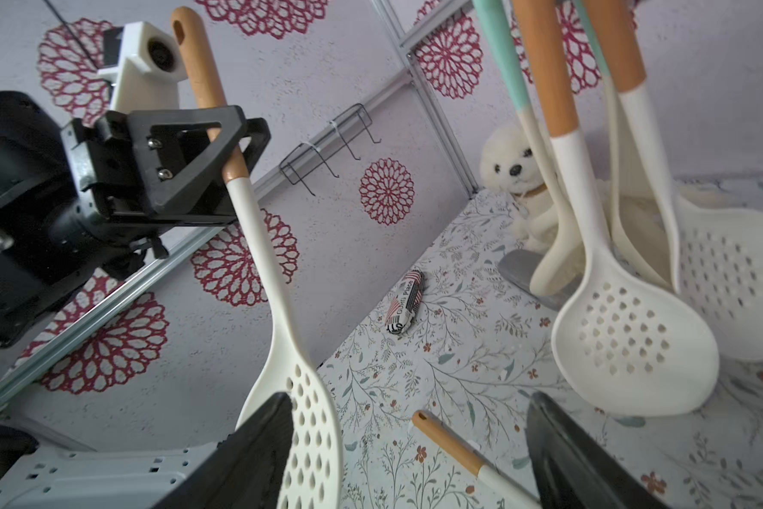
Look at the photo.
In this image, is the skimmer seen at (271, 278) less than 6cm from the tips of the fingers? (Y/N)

N

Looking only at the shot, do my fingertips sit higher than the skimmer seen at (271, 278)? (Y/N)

N

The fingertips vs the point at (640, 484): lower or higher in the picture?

higher

